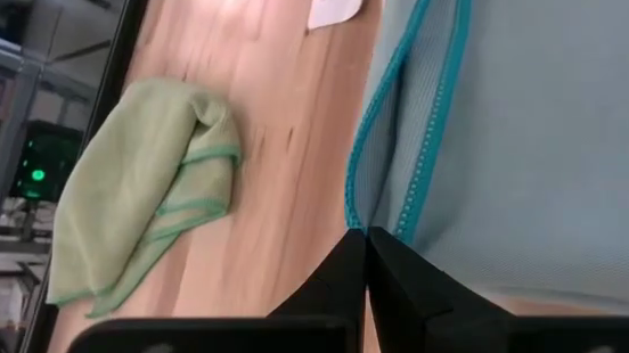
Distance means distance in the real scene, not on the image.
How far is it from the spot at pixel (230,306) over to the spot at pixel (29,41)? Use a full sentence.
The direct distance between the spot at pixel (230,306) and the spot at pixel (29,41) works out to 414.7cm.
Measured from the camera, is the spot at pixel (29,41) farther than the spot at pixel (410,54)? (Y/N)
Y
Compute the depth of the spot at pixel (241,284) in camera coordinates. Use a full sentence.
The depth at the spot at pixel (241,284) is 24.2cm.
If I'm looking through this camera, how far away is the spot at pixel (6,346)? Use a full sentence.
Judging by eye, the spot at pixel (6,346) is 275.6cm from the camera.
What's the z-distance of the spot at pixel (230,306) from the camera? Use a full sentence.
From the lens, the spot at pixel (230,306) is about 24.3cm away.
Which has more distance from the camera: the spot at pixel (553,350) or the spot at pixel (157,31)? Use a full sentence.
For the spot at pixel (157,31) versus the spot at pixel (553,350), the deeper object is the spot at pixel (157,31).
